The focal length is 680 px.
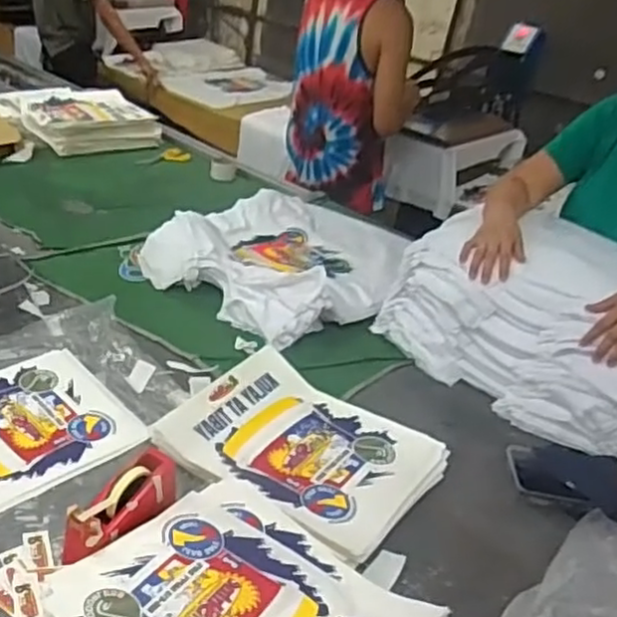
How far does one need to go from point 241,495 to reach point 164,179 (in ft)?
5.220

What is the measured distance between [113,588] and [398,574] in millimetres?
420

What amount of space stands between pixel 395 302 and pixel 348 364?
8.30 inches

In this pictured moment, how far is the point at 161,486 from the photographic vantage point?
92.7 cm

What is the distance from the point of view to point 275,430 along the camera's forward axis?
1.187m

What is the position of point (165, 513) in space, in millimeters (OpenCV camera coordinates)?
(-204, 293, 918)

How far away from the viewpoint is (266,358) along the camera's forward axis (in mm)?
1324

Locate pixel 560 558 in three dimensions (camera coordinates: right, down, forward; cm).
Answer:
(37.2, 38.4, 105.8)

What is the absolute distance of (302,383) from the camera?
4.341 ft

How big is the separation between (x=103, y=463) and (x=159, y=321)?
55.1 centimetres

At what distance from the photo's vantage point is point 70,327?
137.2 centimetres

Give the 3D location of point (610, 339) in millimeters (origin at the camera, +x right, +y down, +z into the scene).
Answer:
(514, 74, 1339)

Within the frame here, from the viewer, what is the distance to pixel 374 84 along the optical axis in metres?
2.549

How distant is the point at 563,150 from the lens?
1929mm

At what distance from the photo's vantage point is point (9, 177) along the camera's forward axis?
2.125m

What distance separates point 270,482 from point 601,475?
617 mm

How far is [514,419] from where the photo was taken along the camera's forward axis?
142.7cm
